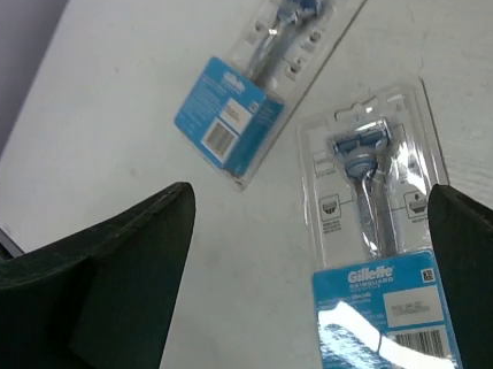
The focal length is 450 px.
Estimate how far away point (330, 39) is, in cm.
36.1
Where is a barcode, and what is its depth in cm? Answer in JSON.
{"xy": [217, 139], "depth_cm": 36.8}
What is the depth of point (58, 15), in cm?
65.9
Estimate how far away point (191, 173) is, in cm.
40.5
